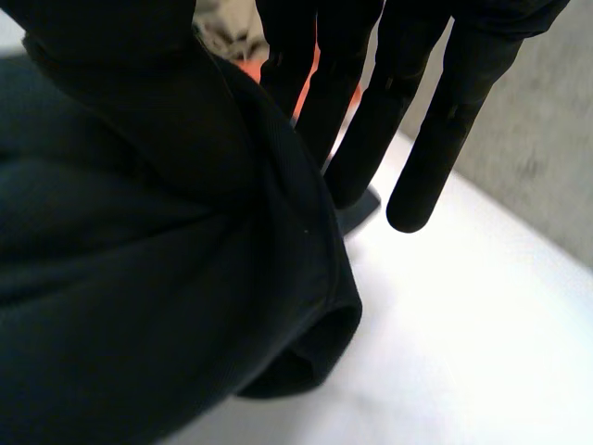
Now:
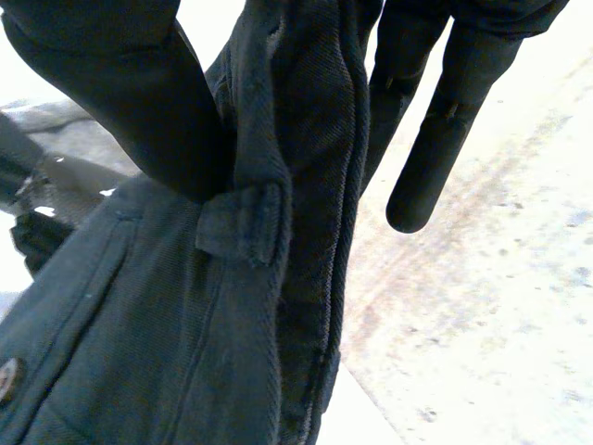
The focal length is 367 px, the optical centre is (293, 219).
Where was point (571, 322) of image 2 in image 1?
out of view
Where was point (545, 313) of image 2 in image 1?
out of view
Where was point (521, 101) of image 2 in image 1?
out of view
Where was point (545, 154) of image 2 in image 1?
out of view
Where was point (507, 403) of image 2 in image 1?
out of view
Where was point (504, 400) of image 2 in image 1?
out of view
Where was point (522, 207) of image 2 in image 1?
out of view
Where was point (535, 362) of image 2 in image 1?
out of view
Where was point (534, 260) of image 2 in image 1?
out of view
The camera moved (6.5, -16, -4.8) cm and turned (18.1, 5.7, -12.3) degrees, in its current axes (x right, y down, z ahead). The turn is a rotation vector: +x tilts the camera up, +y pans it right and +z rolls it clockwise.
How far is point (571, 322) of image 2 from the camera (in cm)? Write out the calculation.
In image 1: out of view, so can't triangulate
Estimated depth ≈ 52.9 cm
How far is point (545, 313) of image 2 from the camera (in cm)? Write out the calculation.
In image 1: out of view, so can't triangulate
Estimated depth ≈ 54.8 cm
